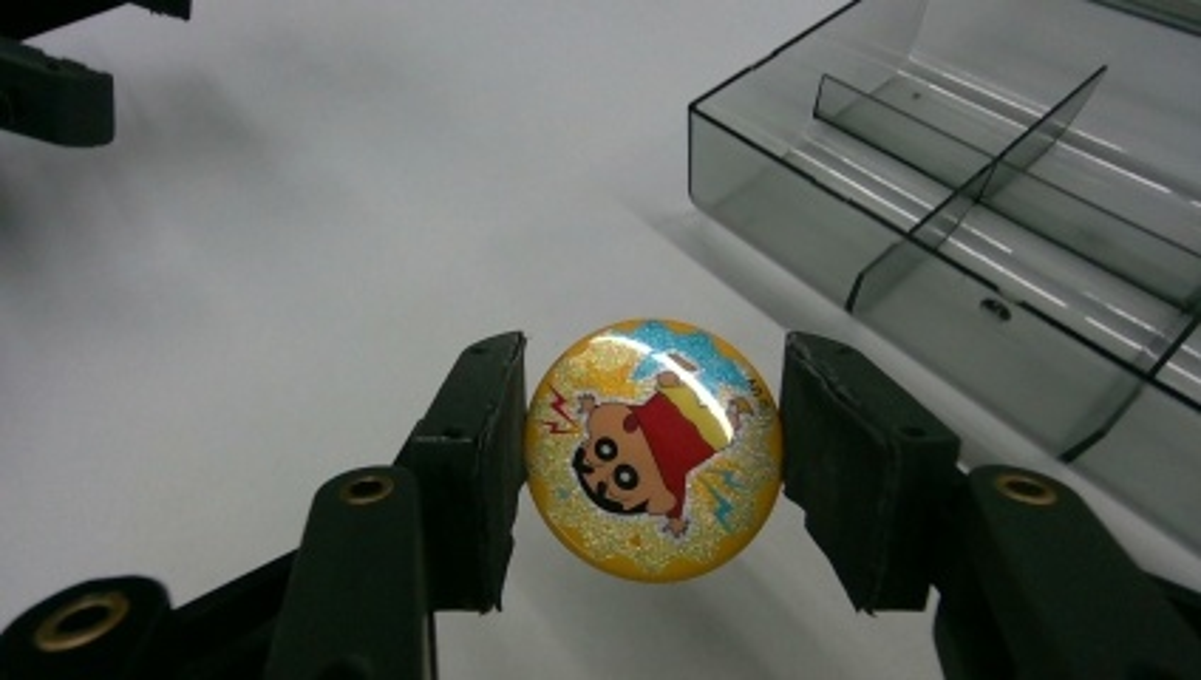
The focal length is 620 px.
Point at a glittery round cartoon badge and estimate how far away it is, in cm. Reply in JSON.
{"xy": [652, 426], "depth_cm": 8.9}
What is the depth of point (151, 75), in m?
0.288
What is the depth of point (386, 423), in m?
0.170
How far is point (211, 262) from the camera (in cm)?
21.3
